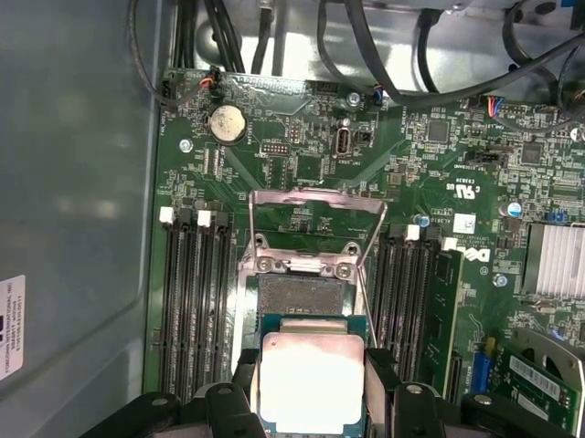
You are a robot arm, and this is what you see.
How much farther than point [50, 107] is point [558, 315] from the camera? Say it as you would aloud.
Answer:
eleven centimetres
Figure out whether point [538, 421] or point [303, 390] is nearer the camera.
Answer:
point [538, 421]
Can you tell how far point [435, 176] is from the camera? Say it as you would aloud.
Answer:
twenty-two centimetres
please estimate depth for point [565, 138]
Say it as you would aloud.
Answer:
twenty-two centimetres
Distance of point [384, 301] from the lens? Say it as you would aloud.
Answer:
twenty-two centimetres
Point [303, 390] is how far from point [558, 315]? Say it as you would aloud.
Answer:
eighteen centimetres
